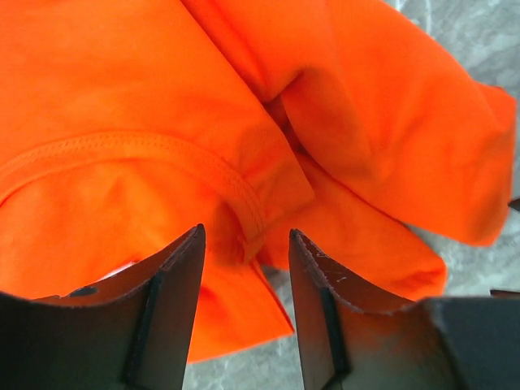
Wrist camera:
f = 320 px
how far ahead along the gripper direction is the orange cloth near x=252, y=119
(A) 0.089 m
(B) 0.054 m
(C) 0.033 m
B
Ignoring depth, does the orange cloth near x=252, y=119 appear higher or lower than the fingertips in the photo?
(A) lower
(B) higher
B
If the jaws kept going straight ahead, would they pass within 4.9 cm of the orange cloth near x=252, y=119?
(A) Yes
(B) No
A
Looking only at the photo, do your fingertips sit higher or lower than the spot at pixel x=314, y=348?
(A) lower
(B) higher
B
